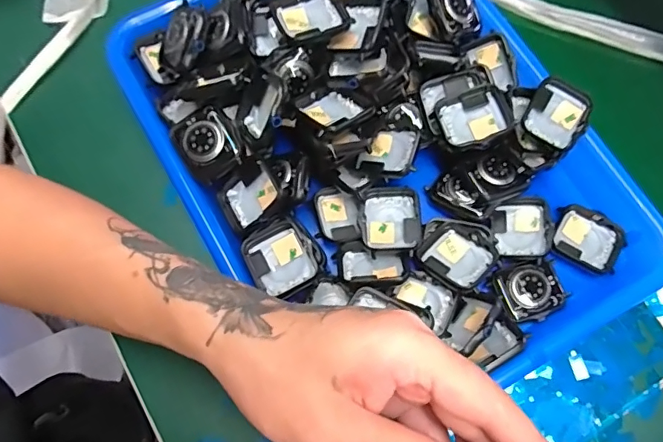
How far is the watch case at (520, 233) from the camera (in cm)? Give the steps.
Edges: (490, 229), (552, 229)
Real size ≈ 4.0 cm
Apparent size = 552 − 490 = 62 px
Focal length ≈ 480 px
Depth = focal length × real size ÷ apparent size = 480 × 4.0 ÷ 62 = 31.0 cm
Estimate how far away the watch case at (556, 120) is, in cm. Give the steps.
Edges: (573, 88), (541, 144)
Real size ≈ 4.1 cm
Apparent size = √((573 − 541)² + (144 − 88)²) = 64 px
Depth = focal length × real size ÷ apparent size = 480 × 4.1 ÷ 64 = 30.7 cm
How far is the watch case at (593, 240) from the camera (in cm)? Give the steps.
Edges: (556, 222), (619, 255)
Real size ≈ 4.6 cm
Apparent size = √((619 − 556)² + (255 − 222)²) = 71 px
Depth = focal length × real size ÷ apparent size = 480 × 4.6 ÷ 71 = 31.1 cm
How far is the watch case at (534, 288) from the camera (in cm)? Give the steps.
Edges: (511, 264), (544, 318)
Real size ≈ 4.0 cm
Apparent size = √((544 − 511)² + (318 − 264)²) = 63 px
Depth = focal length × real size ÷ apparent size = 480 × 4.0 ÷ 63 = 30.5 cm
